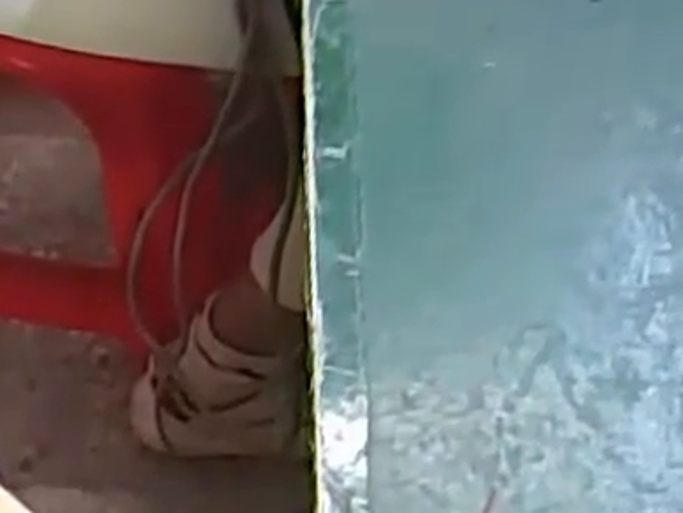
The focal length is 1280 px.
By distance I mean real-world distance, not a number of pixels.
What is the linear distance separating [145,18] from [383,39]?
0.35 m

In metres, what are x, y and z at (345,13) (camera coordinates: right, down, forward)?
(0.001, -0.075, 0.396)

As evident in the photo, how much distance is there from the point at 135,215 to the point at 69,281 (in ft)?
0.30

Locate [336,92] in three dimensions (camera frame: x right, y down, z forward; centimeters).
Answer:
(-0.2, -4.9, 38.0)

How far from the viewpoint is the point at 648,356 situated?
1.121ft

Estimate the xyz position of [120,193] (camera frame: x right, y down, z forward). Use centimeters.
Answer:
(-15.7, -4.5, 90.9)

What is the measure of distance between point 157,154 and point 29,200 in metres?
0.38

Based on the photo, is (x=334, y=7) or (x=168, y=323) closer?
(x=334, y=7)

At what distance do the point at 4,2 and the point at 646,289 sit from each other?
46.5cm

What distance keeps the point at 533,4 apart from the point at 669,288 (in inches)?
4.00

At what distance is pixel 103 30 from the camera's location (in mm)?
723

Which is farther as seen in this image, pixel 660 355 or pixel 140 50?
pixel 140 50

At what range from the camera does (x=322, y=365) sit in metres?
0.34

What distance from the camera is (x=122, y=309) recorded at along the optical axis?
0.97 m

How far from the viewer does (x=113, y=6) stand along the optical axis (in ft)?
2.32

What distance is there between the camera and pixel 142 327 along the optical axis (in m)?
0.96

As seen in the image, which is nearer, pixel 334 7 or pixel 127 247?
pixel 334 7

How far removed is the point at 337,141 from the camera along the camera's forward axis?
37.1cm

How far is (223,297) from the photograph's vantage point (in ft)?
3.07

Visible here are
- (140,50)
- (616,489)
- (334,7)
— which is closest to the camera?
(616,489)

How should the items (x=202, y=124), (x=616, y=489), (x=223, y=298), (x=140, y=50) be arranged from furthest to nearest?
(x=223, y=298) → (x=202, y=124) → (x=140, y=50) → (x=616, y=489)

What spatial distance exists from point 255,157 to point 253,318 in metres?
0.14

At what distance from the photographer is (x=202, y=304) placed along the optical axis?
0.94m
